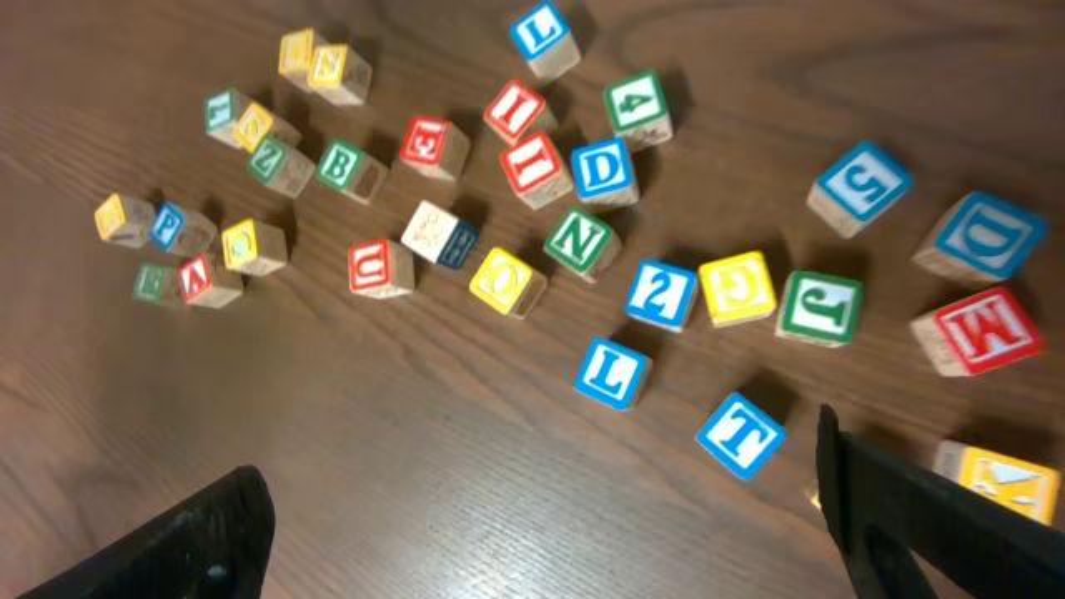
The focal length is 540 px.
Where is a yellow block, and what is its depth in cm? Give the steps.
Location: (738, 283)
Edges: (705, 298), (771, 280)
Apparent size = √((771 - 705)² + (298 - 280)²) = 68 px
True size ≈ 3.2 cm
Depth = focal length × true size / apparent size = 540 × 3.2 / 68 = 25.4 cm
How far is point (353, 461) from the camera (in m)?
0.36
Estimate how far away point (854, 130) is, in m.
0.29
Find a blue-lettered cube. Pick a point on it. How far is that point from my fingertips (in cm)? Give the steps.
Where the fingertips would meet: pixel (526, 495), depth ≈ 9.5 cm
Blue-lettered cube: pixel (616, 368), depth ≈ 27.9 cm
Forward = object depth - fingertip depth = 27.9 - 9.5 = 18.4 cm
Right of the fingertips ≈ 4.6 cm
Down from the fingertips ≈ 0.2 cm
Total distance = √(forward² + right² + down²) = √(18.4² + 4.6² + 0.2²) = 19.0 cm
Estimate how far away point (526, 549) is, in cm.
31.1
